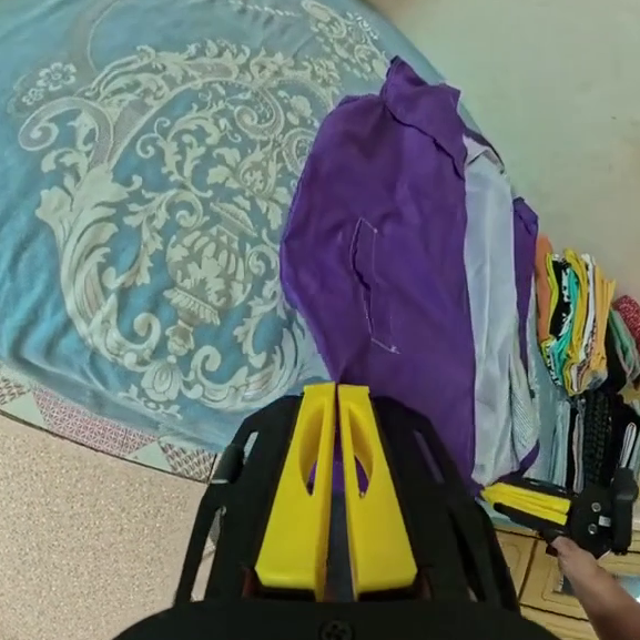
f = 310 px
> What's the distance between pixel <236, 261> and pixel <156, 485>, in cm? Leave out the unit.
53.8
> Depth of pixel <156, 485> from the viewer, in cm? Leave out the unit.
51.2
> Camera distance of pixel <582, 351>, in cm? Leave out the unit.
60.5
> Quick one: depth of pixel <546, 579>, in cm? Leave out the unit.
80.7
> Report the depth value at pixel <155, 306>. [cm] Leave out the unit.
17.3
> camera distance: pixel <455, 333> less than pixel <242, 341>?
No.
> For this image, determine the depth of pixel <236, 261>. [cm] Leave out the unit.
21.7
